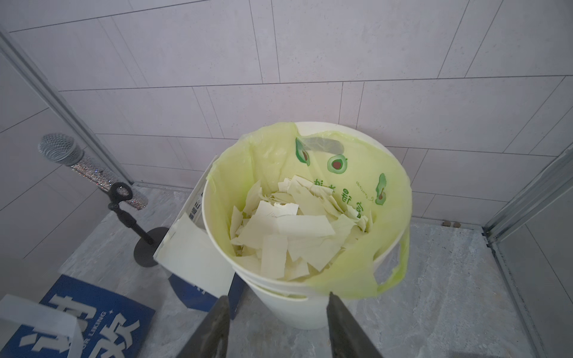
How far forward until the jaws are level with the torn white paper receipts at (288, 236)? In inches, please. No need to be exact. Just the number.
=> 7
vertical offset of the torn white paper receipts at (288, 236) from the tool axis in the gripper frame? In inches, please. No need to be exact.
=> 4 down
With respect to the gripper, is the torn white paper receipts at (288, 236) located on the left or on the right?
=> right
